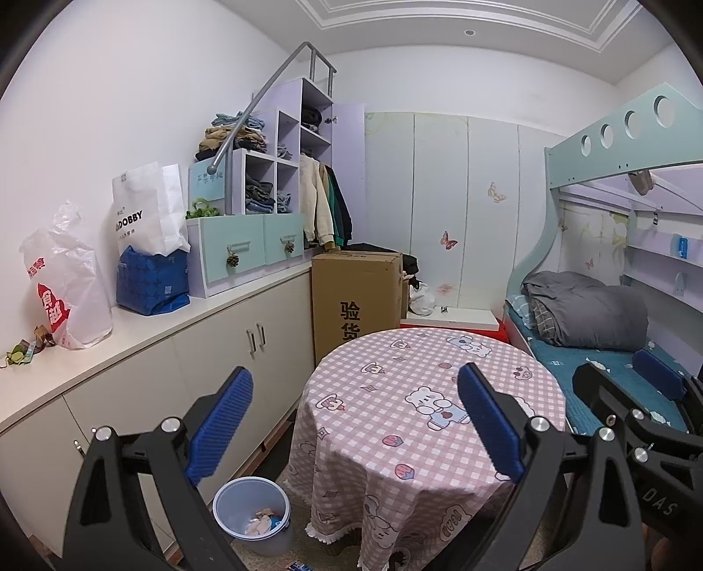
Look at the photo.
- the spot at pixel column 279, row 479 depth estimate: 37.4 in.
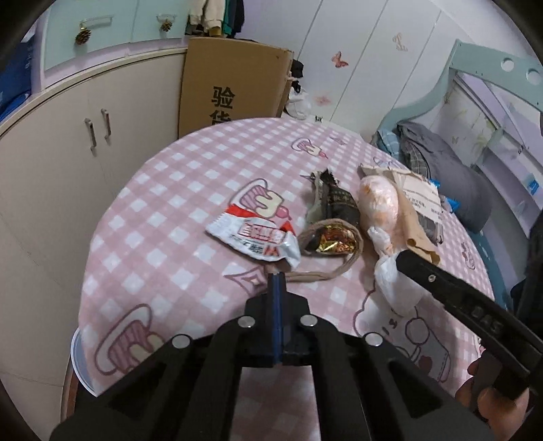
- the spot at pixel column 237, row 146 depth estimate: 9.2 in.
